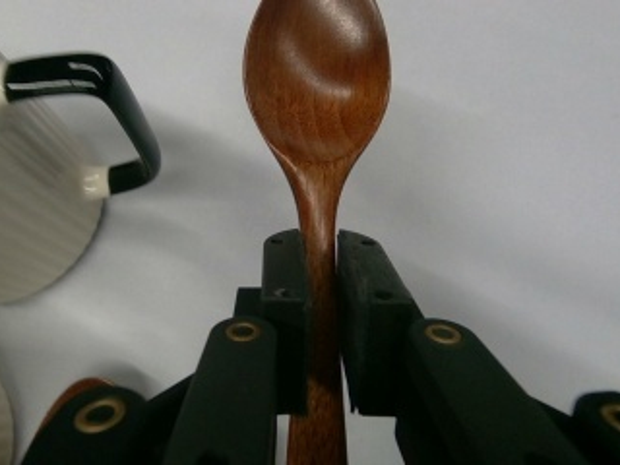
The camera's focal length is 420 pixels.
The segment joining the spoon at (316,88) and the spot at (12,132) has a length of 9.3 cm.
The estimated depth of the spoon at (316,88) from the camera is 10.0 cm.
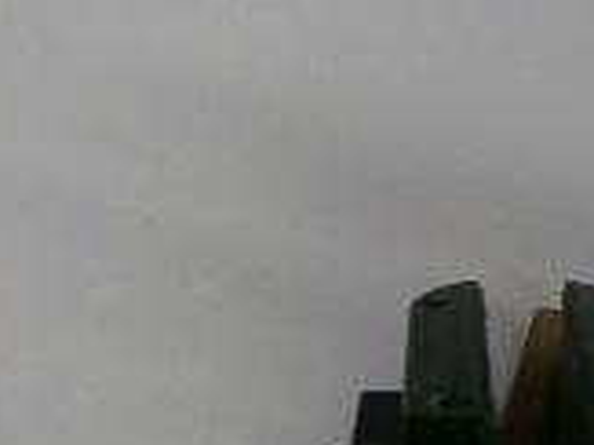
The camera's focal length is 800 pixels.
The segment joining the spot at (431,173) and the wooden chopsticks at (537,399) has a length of 5.0 cm.
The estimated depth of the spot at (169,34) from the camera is 15.1 cm.
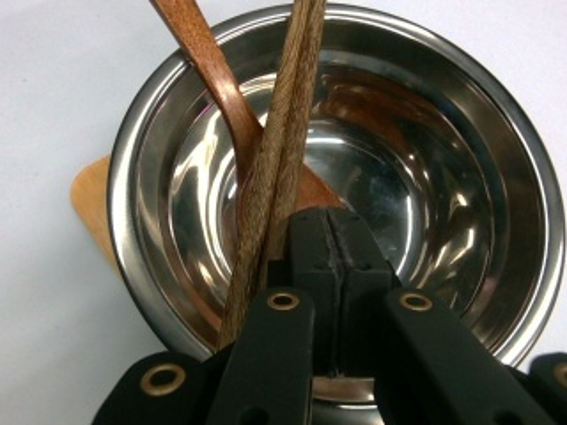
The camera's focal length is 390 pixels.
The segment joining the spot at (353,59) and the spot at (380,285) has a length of 9.8 cm.
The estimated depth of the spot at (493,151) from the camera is 13.2 cm.
